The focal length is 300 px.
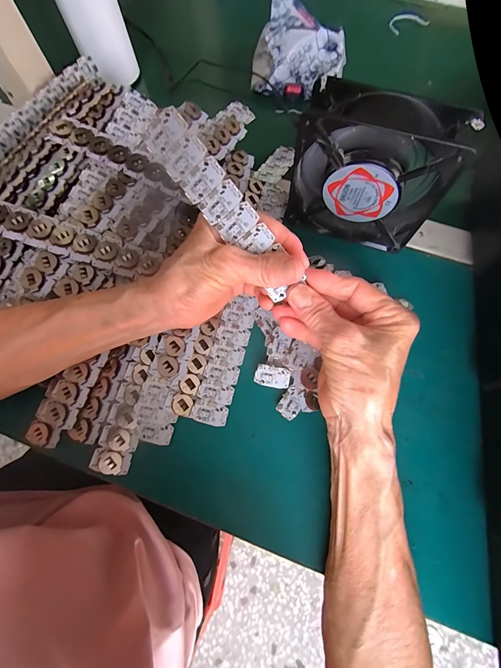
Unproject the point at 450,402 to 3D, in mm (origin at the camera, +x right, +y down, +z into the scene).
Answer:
(171, 59, 258)

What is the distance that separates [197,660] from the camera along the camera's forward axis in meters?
0.81

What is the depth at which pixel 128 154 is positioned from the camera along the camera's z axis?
0.921 ft

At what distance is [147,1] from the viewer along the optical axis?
50.5cm

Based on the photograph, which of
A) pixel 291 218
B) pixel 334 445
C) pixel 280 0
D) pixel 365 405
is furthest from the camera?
pixel 280 0

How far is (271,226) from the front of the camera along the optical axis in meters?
0.22

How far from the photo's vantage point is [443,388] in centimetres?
26.5

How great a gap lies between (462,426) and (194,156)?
0.29m

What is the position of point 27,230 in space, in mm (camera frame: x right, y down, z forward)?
(-185, -86, 249)

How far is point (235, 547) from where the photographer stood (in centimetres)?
90.2

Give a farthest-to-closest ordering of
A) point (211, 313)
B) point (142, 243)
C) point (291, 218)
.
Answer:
1. point (291, 218)
2. point (142, 243)
3. point (211, 313)

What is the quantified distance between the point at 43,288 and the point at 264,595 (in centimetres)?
98.9

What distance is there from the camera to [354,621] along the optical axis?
188 millimetres

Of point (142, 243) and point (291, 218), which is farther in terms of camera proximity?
point (291, 218)

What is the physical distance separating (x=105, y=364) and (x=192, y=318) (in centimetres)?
9.7

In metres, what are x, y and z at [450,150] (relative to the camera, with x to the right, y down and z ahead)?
(0.135, -0.124, 0.203)

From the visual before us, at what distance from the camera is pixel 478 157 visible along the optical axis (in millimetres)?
313

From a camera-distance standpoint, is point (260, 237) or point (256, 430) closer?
point (260, 237)

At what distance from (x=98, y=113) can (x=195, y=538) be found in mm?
504

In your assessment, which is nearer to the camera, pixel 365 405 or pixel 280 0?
pixel 365 405

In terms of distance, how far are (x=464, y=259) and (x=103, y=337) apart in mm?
347

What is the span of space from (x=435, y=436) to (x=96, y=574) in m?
0.34

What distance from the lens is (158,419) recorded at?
0.829 feet
